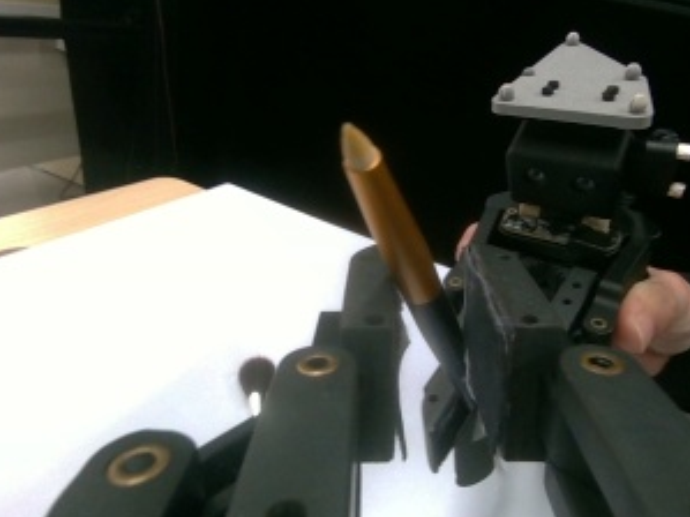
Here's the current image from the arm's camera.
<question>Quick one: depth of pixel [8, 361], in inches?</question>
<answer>Close to 13 in.</answer>
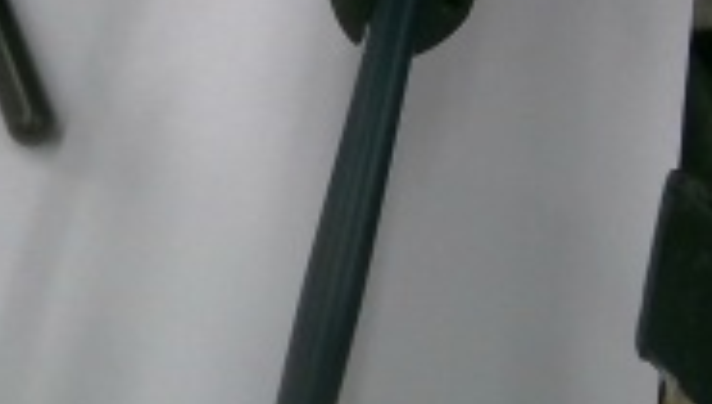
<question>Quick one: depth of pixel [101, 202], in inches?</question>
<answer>Close to 7 in.</answer>
